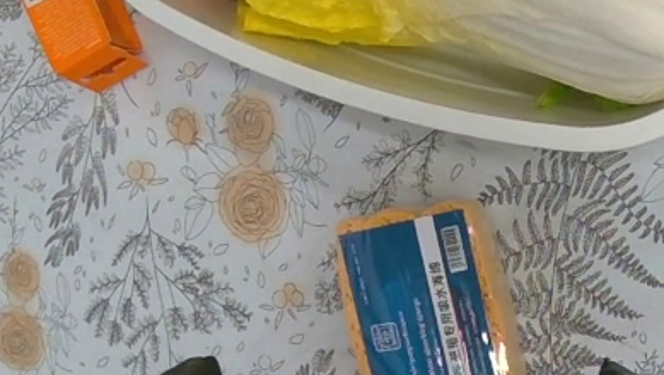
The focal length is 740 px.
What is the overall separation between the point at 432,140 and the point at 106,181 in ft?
0.613

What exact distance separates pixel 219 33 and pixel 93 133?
0.155 meters

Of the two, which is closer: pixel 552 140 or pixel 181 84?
pixel 552 140

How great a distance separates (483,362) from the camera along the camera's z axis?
313mm

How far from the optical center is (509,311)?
334 millimetres

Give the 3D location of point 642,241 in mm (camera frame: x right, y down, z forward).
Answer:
(140, 24, 318)

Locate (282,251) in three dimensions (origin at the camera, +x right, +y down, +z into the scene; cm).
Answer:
(-2.5, 3.4, 38.6)

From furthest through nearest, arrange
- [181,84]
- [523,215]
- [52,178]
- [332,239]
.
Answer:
[52,178]
[181,84]
[332,239]
[523,215]

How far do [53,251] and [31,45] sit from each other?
0.378 ft

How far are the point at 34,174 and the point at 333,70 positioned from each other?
0.752 feet

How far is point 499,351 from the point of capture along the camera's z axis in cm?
31.2

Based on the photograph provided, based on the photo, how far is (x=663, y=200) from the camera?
0.314 metres

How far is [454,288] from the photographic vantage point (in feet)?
1.038

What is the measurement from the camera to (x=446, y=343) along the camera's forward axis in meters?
0.319

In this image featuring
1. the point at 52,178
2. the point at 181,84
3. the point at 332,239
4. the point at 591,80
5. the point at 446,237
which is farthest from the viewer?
the point at 52,178

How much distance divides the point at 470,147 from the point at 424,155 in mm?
23

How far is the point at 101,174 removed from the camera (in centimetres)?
42.5

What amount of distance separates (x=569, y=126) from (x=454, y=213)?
7.6cm

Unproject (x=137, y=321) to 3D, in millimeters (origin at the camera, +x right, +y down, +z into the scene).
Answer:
(-109, 77, 422)

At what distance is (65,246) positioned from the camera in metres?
0.438

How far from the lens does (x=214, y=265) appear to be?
15.81 inches

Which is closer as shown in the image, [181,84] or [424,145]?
[424,145]

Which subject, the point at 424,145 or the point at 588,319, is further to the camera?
the point at 424,145
